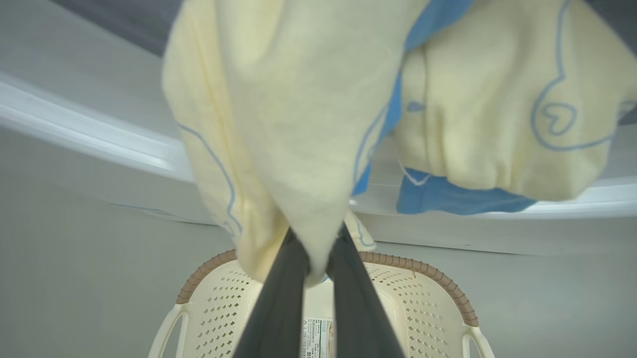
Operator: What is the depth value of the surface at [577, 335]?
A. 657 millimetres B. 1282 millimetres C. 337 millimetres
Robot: C
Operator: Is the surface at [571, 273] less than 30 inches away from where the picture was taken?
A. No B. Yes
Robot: B
